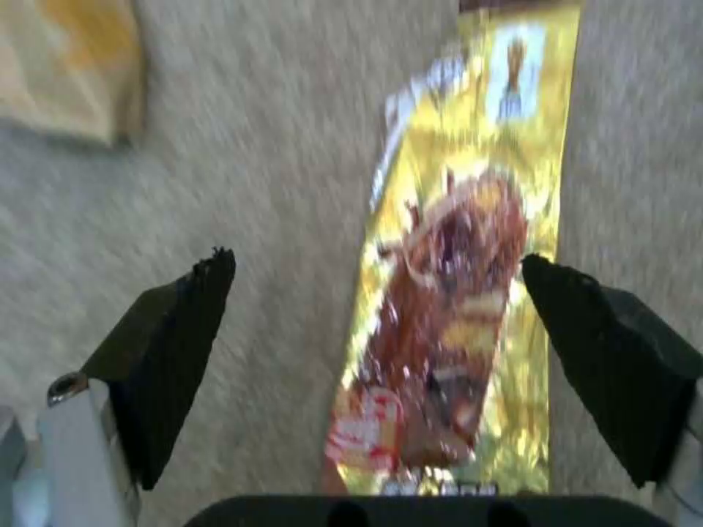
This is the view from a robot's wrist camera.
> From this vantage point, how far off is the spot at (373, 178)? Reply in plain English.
The depth is 16.5 cm.
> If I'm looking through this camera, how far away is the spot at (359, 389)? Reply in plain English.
14.3 cm from the camera.
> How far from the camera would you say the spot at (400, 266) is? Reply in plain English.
Its depth is about 15.3 cm.
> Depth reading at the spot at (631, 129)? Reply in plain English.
Its depth is about 16.5 cm.
